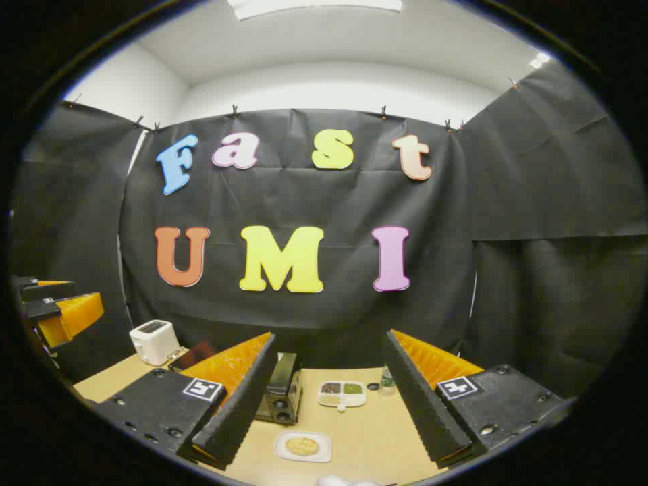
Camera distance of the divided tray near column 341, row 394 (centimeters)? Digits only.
55.6

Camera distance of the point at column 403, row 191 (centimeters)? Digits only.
93.0

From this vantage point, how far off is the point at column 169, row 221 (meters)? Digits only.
0.848

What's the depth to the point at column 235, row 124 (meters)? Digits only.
0.905

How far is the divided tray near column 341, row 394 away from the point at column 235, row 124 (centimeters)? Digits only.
144.1

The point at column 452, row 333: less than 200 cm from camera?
Yes.

